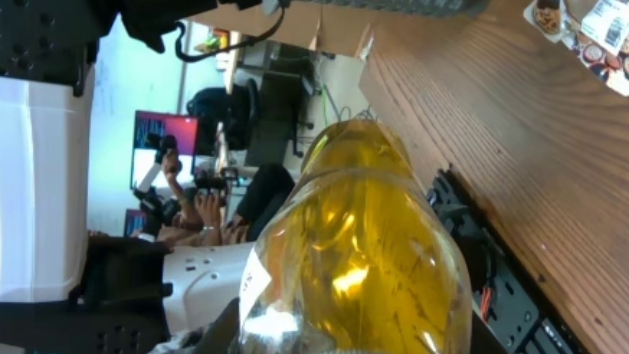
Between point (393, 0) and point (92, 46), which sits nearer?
point (92, 46)

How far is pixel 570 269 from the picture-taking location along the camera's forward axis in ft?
1.41

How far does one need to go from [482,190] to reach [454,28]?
249 millimetres

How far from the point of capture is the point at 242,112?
11.028 ft

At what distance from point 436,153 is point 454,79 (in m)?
0.11

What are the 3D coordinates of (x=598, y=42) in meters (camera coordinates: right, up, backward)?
(0.249, 0.118, -0.379)

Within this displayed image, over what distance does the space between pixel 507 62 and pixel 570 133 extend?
13.7cm

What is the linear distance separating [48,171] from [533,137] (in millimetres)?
446

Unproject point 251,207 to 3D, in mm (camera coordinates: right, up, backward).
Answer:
(-273, -135, -2124)

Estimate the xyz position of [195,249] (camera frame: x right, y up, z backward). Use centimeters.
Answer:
(-10.8, -6.6, -44.5)

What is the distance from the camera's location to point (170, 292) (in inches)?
16.01

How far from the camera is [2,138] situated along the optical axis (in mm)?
312

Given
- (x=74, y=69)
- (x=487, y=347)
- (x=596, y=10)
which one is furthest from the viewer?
(x=596, y=10)

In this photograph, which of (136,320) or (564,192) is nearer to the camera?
(136,320)

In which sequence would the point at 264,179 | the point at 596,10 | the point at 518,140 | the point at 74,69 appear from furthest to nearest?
the point at 264,179
the point at 518,140
the point at 596,10
the point at 74,69

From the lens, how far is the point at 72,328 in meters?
0.39

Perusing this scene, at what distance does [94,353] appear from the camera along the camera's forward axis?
404 mm

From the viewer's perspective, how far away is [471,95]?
600 millimetres

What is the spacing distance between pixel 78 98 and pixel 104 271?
15.7 cm

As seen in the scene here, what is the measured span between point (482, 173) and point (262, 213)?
1594 millimetres

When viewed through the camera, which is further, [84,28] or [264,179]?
[264,179]

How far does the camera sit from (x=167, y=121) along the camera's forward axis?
10.345 feet

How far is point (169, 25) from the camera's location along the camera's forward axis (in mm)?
298
